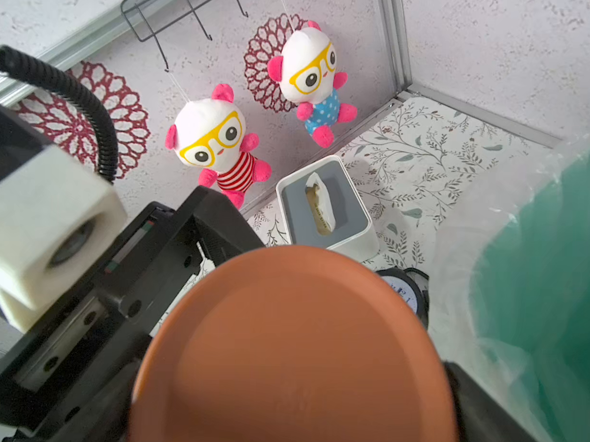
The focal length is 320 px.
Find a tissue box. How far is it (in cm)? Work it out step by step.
Pixel: (351, 239)
Edge pixels: (289, 236), (361, 200)
Size in pixels = sqrt((361 - 289)**2 + (236 - 200)**2) = 80 px
Physical size ~ 12.2 cm
Depth = focal length * physical size / size in pixels = 320 * 12.2 / 80 = 48.8 cm
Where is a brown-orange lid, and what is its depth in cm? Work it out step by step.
Pixel: (291, 391)
Edge pixels: (140, 370), (443, 370)
Size in pixels = 443 - 140 = 303 px
Physical size ~ 7.8 cm
Depth = focal length * physical size / size in pixels = 320 * 7.8 / 303 = 8.2 cm
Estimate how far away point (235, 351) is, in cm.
8.4
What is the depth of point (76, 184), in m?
0.082
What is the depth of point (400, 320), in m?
0.090
